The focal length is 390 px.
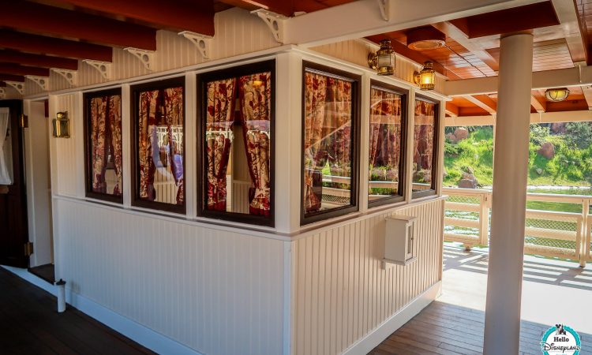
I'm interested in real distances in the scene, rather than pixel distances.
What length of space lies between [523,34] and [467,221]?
4.62 meters

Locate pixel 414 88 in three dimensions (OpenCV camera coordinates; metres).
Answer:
(1.14, -0.86, 3.76)

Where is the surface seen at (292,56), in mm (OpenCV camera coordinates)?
(-21, -726, 2334)

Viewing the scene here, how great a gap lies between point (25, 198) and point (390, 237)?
4615mm

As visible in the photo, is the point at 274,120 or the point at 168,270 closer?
the point at 274,120

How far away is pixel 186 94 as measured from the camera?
2.91 m

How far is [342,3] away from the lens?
7.41 ft

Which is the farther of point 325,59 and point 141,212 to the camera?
point 141,212

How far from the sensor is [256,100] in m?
2.58

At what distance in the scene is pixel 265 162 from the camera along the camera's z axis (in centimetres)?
261

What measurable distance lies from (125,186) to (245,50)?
1.79 m

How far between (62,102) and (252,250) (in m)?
3.10

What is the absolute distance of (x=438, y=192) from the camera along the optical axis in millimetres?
4500

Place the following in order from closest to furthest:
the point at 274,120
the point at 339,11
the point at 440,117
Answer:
the point at 339,11 → the point at 274,120 → the point at 440,117

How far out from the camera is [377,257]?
10.9ft

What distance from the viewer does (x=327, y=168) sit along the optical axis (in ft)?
9.39

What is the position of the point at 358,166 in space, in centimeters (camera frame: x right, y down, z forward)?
(49, -8, 304)

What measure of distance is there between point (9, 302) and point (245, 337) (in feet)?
10.5

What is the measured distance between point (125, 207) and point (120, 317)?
103 centimetres

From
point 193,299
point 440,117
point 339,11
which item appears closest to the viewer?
point 339,11

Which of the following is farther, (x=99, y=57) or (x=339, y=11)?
(x=99, y=57)

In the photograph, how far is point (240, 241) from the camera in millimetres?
2631

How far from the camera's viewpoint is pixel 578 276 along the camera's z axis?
5262 mm
